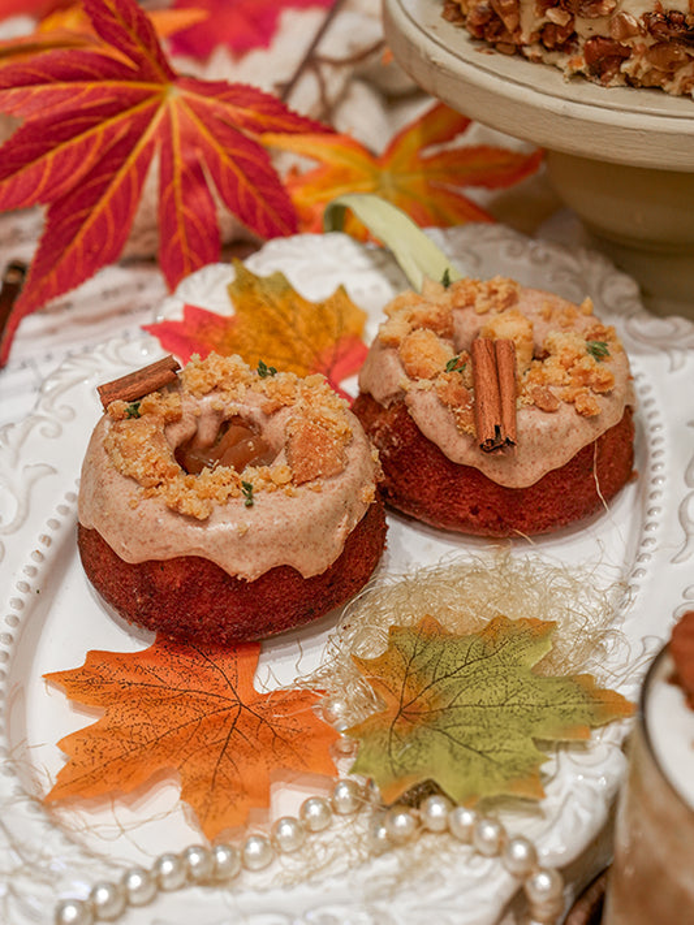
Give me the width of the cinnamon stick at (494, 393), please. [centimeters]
1.1 cm
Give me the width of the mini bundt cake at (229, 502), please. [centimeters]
8.2 cm
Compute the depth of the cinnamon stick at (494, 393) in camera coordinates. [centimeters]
43.9 cm
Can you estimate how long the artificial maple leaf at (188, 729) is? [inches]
3.0 in
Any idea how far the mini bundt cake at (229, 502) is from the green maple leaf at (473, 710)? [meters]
0.085 m
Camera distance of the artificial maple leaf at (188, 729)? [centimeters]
40.5 cm
